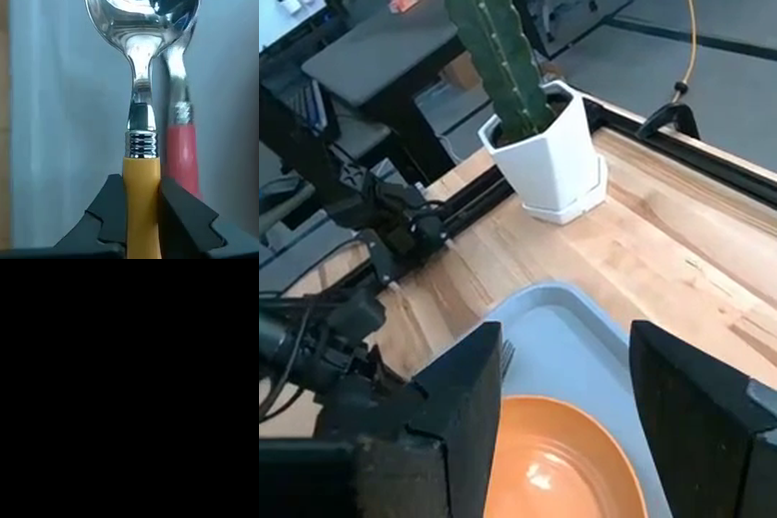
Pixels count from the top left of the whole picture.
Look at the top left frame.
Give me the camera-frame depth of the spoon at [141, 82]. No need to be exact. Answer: Close to 0.10m.
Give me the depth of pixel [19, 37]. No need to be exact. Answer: Close to 0.12m.
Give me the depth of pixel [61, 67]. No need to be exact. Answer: Close to 0.13m.
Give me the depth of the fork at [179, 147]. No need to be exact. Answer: Close to 0.13m.
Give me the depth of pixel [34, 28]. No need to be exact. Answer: Close to 0.12m.
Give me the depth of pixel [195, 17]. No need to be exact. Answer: Close to 0.10m.
